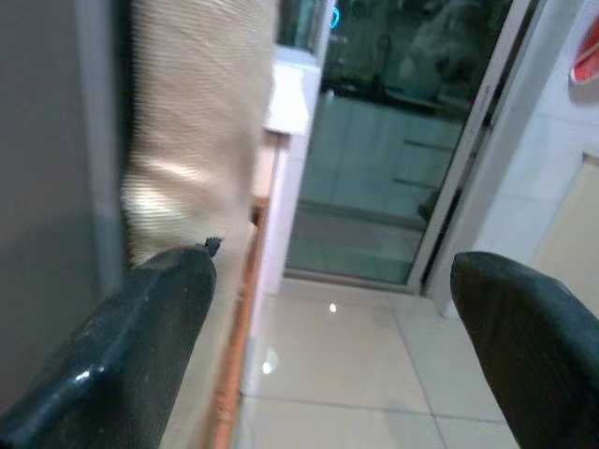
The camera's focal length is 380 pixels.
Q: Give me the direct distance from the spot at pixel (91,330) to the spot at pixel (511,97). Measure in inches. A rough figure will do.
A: 56 in
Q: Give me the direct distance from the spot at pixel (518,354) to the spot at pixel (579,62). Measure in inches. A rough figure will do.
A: 52 in
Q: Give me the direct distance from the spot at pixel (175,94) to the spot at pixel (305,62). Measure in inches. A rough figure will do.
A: 40 in
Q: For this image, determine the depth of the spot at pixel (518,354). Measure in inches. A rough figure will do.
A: 3 in
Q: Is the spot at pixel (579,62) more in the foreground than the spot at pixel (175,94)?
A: No
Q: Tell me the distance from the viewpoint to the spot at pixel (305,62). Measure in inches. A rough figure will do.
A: 42 in
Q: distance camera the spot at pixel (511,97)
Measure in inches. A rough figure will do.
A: 48 in
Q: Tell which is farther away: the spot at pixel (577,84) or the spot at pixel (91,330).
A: The spot at pixel (577,84)
